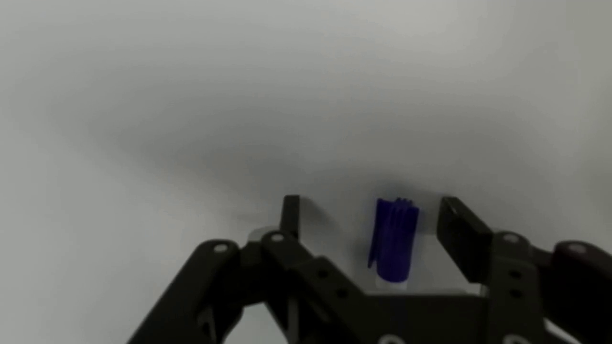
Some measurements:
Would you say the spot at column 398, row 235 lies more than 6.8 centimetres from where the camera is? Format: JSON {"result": true}
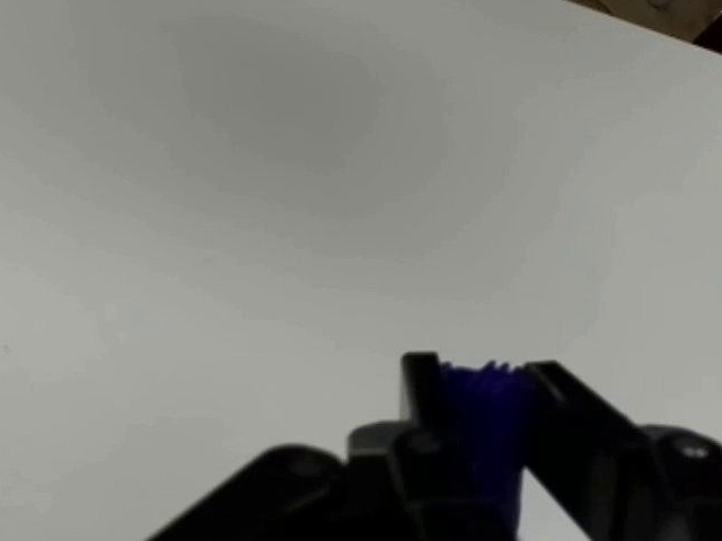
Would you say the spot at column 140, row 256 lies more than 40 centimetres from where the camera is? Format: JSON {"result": false}
